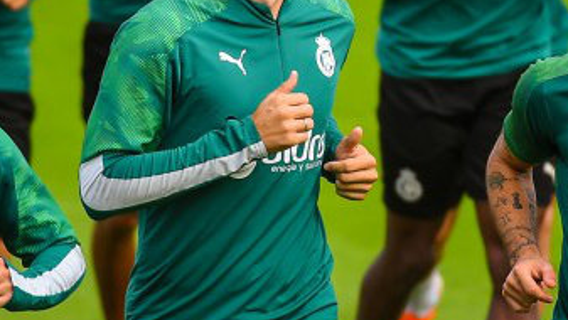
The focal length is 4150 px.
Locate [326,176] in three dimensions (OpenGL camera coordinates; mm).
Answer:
(133, -51, -13102)

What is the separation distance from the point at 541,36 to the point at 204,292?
16.6 feet

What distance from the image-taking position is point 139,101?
40.8 ft

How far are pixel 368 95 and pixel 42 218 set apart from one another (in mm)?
15489

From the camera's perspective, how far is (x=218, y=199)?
1277cm

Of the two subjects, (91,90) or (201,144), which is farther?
(91,90)

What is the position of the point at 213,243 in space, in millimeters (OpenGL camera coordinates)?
(-219, -258, -12819)

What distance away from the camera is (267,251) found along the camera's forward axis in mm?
12896

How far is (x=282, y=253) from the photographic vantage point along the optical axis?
1297cm

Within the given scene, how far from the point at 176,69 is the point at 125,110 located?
0.26 meters

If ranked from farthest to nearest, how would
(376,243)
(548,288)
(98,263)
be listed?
(376,243), (98,263), (548,288)

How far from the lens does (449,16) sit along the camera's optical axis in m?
17.6

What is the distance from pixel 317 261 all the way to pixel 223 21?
2.97 feet

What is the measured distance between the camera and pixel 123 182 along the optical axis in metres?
12.3

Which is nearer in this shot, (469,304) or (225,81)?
(225,81)

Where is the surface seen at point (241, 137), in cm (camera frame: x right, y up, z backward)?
(-12, 7, -1217)

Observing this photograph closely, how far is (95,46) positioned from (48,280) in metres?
6.86

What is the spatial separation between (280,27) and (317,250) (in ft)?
2.44

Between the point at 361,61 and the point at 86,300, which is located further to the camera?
the point at 361,61

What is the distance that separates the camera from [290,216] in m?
13.0

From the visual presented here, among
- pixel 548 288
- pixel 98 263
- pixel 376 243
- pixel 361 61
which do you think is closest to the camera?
pixel 548 288

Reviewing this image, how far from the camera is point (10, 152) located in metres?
12.9

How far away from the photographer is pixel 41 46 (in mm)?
31416
